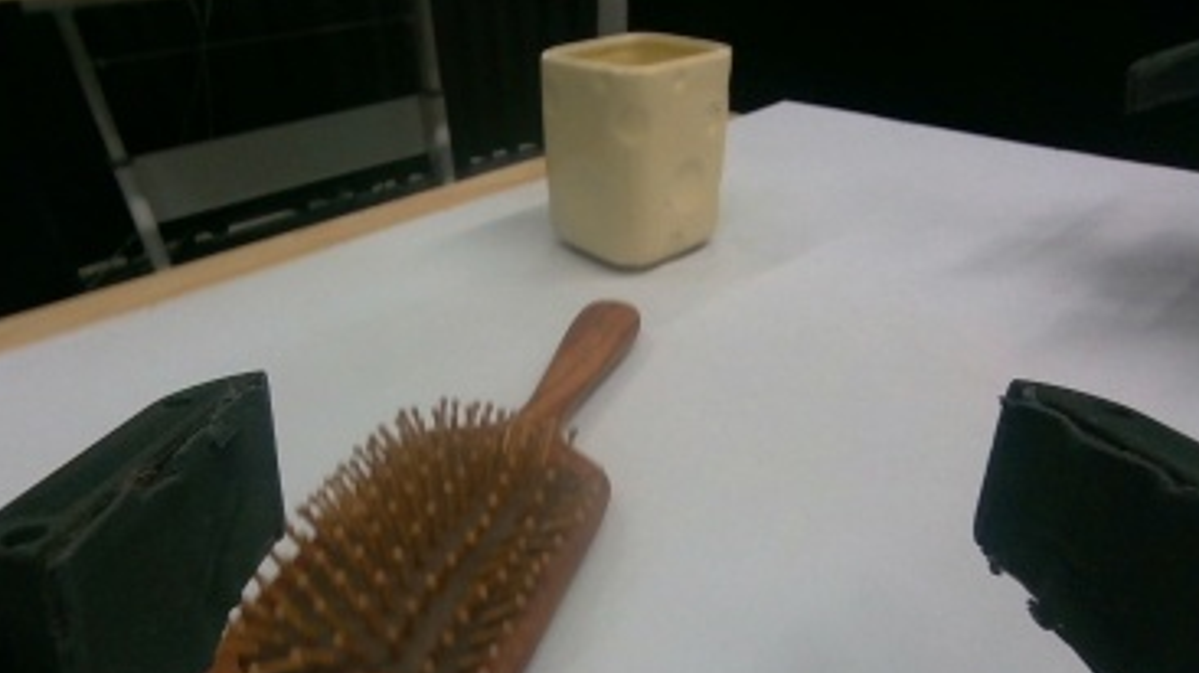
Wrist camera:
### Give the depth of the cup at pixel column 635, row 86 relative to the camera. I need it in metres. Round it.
0.35 metres

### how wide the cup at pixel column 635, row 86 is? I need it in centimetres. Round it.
10 centimetres

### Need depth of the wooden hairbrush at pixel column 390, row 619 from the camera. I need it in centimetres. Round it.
18 centimetres

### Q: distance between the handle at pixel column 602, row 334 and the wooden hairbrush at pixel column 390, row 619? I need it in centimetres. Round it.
17 centimetres

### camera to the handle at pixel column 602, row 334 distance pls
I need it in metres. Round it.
0.32 metres

